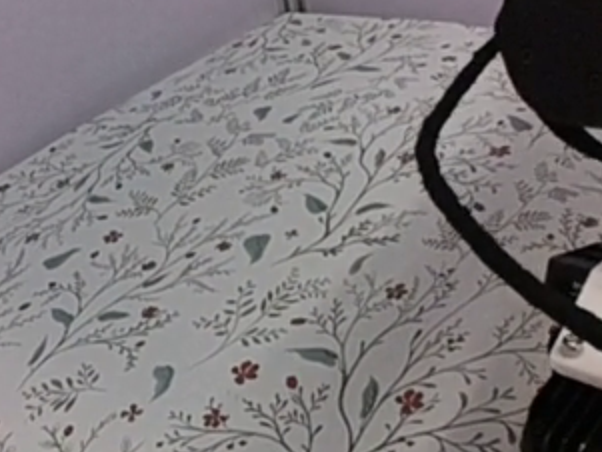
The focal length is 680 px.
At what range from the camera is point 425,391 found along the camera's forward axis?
1.137 feet

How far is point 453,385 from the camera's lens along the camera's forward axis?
0.346 metres

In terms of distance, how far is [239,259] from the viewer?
0.473 meters

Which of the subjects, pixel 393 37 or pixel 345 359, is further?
pixel 393 37

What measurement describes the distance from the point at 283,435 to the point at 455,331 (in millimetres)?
114

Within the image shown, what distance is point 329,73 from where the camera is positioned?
728 millimetres

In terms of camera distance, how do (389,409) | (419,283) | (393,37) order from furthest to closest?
(393,37), (419,283), (389,409)

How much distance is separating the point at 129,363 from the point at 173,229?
0.144m

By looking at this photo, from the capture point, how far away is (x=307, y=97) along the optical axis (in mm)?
681

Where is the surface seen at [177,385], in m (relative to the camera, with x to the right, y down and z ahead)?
(-0.070, 0.092, 0.381)

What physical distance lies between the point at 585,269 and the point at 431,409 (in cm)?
13.1

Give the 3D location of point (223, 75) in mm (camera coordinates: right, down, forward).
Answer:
(-91, -177, 784)

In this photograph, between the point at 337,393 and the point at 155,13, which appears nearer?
the point at 337,393

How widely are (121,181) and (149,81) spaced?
10.11 inches

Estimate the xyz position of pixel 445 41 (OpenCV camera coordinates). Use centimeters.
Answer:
(16.5, -20.7, 74.3)

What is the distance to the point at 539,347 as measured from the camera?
13.93 inches

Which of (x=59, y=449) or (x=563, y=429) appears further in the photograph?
(x=59, y=449)

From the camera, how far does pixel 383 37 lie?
79.0 centimetres

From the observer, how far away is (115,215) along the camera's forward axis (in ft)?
1.818

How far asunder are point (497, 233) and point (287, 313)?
0.149 m

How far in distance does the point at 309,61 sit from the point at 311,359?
18.47 inches

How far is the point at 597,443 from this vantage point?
0.168 m

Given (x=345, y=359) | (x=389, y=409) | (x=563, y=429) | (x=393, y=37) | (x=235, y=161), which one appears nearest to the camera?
(x=563, y=429)
